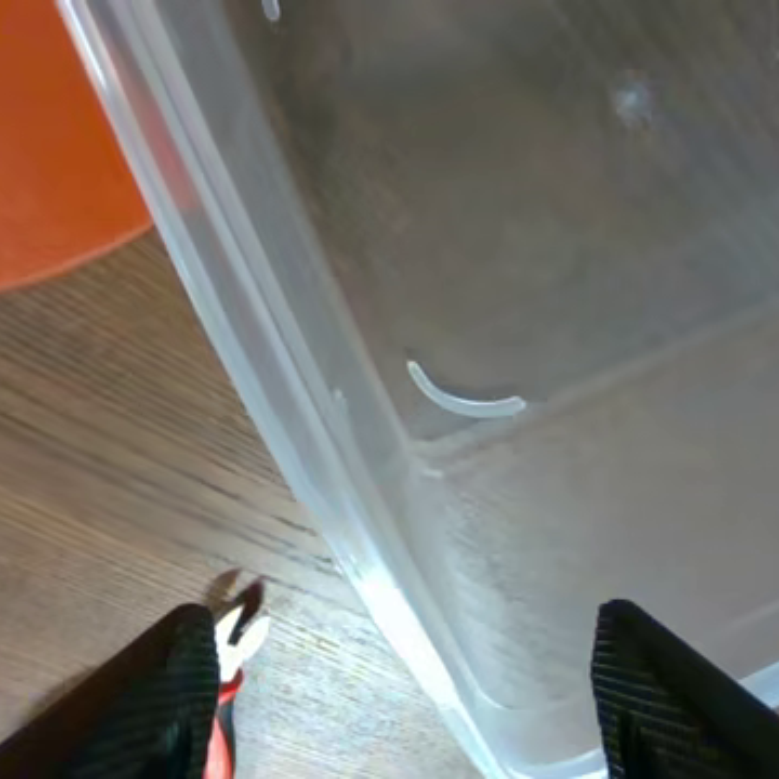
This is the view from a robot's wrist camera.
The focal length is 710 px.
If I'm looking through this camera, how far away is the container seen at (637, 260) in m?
0.200
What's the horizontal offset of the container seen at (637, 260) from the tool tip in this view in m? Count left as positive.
-0.065
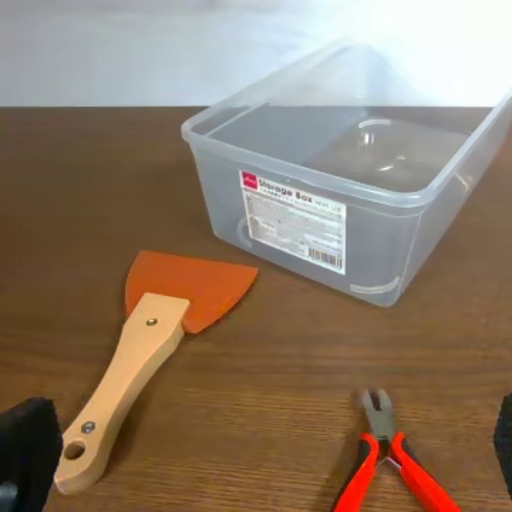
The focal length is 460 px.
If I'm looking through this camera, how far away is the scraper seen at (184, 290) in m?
0.330
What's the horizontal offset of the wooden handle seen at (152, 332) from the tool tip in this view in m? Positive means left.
+0.081
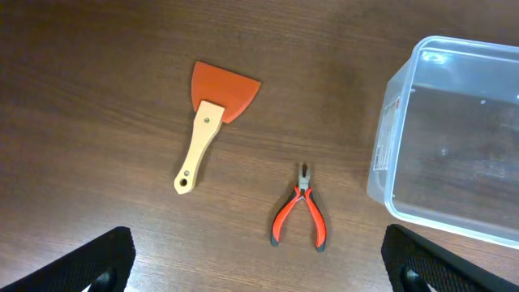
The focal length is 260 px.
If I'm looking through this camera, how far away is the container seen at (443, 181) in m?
0.339
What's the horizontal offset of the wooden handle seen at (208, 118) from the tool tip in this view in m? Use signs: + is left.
+0.071
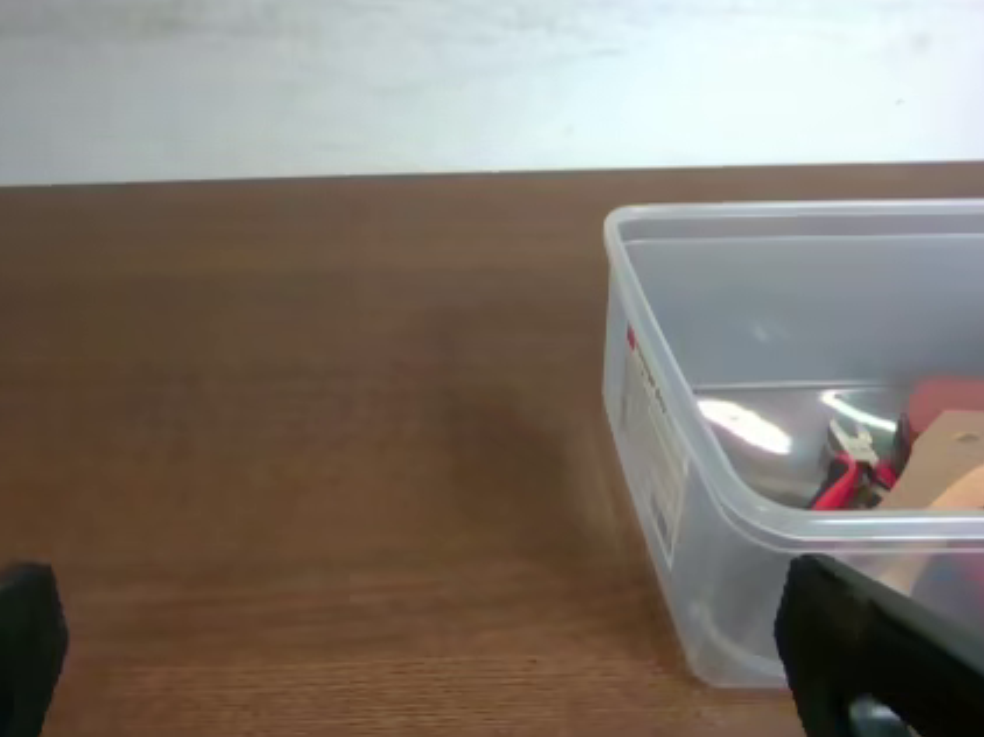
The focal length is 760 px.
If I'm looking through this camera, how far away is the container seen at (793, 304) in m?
0.362
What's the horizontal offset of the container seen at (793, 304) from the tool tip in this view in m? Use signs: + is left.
-0.177
